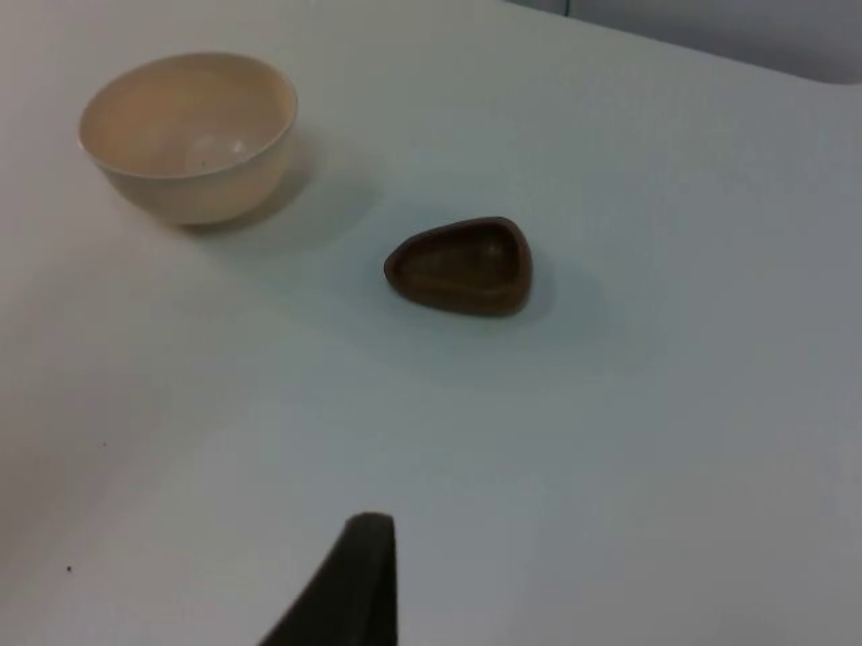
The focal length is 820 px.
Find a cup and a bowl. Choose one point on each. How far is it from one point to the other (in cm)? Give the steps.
Cup: pixel (458, 264), depth ≈ 53.5 cm
Bowl: pixel (190, 135), depth ≈ 62.8 cm
Offset in the image plane ≈ 22.7 cm
Depth offset = 62.8 − 53.5 = 9.3 cm
Straight-line distance = √(offset in the image plane² + depth offset²) = √(22.7² + 9.3²) = 24.5 cm
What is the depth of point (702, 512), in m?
0.43
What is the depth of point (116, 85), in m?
0.58
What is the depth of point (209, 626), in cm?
39.8
